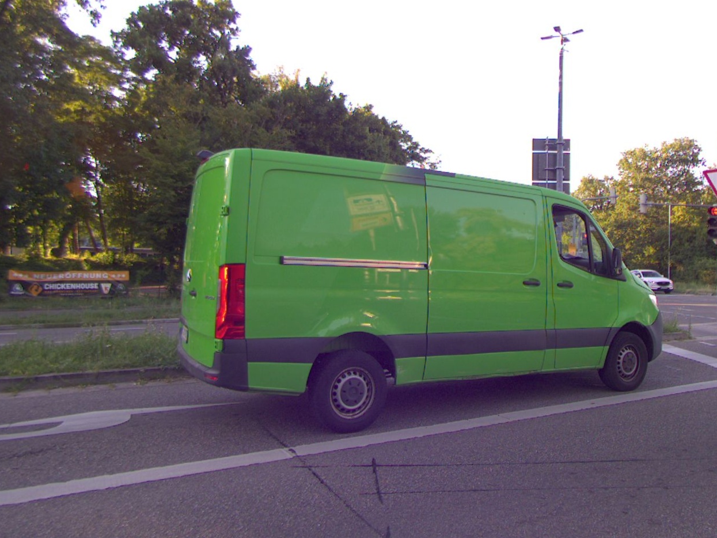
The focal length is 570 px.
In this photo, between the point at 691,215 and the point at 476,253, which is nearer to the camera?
the point at 476,253

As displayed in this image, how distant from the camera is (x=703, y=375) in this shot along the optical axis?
7.18 metres

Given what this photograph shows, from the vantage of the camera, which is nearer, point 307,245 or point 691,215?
point 307,245

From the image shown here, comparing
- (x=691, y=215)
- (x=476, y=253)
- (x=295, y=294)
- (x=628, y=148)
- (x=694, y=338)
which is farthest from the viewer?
(x=628, y=148)

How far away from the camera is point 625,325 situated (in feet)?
22.9

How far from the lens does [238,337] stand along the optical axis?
4556 millimetres

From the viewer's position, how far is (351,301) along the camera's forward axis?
16.3 ft

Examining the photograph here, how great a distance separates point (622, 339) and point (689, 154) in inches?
3081

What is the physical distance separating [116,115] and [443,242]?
44026 mm

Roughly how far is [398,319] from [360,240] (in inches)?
30.7

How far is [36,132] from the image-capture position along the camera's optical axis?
20.9 m

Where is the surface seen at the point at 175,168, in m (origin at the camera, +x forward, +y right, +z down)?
(23.62, -7.33, -3.91)

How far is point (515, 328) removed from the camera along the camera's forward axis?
576 centimetres

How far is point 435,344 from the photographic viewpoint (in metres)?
5.27

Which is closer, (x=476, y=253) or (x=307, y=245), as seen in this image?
(x=307, y=245)

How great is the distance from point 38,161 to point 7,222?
292 centimetres

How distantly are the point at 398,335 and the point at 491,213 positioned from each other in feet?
5.23

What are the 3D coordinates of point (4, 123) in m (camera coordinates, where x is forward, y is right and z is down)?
(20.12, -11.77, -4.69)

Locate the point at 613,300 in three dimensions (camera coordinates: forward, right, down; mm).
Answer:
(6450, 3004, 360)

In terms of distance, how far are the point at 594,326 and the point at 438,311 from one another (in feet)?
7.16

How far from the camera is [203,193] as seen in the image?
493cm

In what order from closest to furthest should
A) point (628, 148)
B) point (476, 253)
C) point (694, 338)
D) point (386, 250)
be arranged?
point (386, 250), point (476, 253), point (694, 338), point (628, 148)

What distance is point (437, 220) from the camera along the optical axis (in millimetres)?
5393
